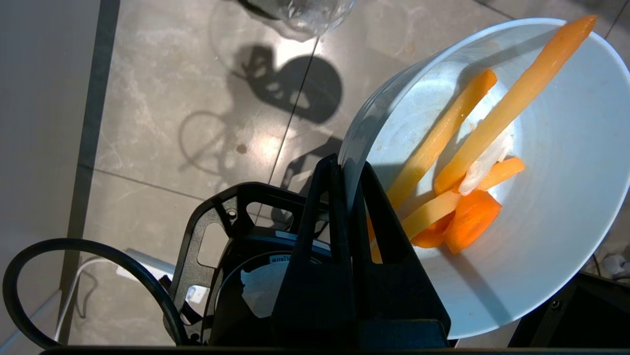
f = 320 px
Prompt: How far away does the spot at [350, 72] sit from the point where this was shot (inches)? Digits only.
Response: 26.4

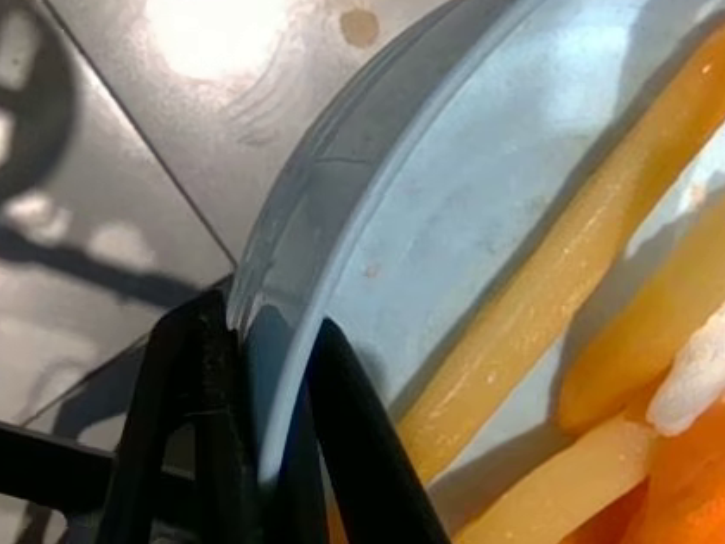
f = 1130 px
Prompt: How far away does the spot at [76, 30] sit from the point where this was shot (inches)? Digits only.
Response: 26.2

